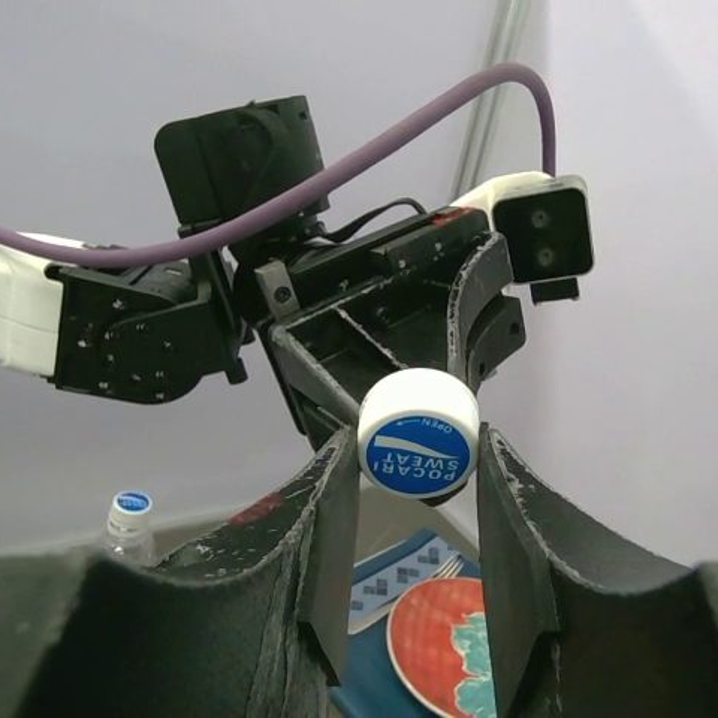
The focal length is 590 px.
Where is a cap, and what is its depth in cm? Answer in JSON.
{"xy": [419, 436], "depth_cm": 13.3}
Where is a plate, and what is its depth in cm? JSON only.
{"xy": [443, 651], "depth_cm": 67.4}
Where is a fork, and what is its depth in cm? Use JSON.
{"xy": [445, 566], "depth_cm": 82.4}
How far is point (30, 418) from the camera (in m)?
0.67
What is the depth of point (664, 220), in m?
0.69
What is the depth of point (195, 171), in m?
0.25
